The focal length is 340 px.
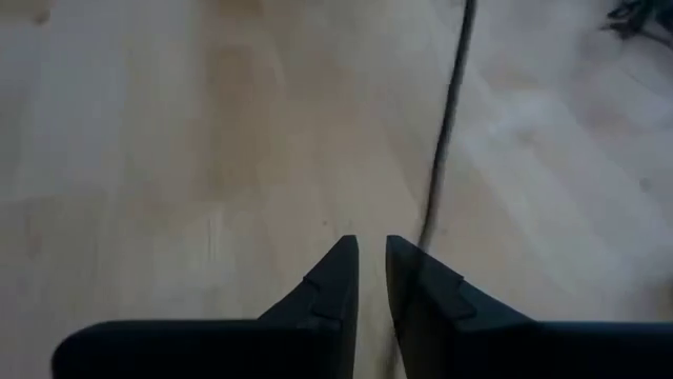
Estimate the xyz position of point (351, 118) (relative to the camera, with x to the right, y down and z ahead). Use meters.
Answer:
(0.007, -0.040, 0.189)

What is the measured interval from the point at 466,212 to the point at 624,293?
0.075m

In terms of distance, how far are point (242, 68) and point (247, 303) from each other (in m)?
0.136

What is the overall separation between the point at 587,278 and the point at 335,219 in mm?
116

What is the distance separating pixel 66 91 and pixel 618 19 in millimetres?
375

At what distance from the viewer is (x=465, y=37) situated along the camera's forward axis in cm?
23.6

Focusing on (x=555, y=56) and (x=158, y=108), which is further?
(x=555, y=56)

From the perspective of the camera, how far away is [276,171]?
165 mm

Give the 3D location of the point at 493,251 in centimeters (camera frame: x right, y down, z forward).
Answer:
(7.0, 2.7, 15.5)

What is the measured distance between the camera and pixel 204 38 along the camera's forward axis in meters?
0.212

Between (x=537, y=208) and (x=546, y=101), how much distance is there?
0.287ft

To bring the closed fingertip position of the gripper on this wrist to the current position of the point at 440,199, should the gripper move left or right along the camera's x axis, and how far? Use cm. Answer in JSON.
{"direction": "right", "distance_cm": 3.9}

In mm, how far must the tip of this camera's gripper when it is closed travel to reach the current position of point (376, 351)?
45

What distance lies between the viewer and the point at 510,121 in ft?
0.665

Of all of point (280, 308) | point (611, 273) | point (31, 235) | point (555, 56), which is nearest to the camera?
point (280, 308)

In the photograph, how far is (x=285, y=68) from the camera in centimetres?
20.5

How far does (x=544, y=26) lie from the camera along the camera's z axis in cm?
26.7

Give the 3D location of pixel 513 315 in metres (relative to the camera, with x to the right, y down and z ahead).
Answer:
(0.031, 0.022, 0.060)

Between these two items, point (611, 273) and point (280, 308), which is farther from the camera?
point (611, 273)

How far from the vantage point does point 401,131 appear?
18.8 centimetres

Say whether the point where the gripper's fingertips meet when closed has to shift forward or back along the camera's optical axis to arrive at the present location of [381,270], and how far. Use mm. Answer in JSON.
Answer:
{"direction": "forward", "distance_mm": 35}

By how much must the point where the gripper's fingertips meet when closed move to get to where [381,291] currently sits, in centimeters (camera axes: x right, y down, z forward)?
(0.7, 2.2, 3.0)

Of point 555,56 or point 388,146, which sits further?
point 555,56

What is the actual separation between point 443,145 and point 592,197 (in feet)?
0.269

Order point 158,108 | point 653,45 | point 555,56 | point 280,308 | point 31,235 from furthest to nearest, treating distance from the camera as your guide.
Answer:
point 653,45
point 555,56
point 158,108
point 31,235
point 280,308

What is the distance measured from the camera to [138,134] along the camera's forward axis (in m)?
0.167

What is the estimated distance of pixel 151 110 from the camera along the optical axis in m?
0.176
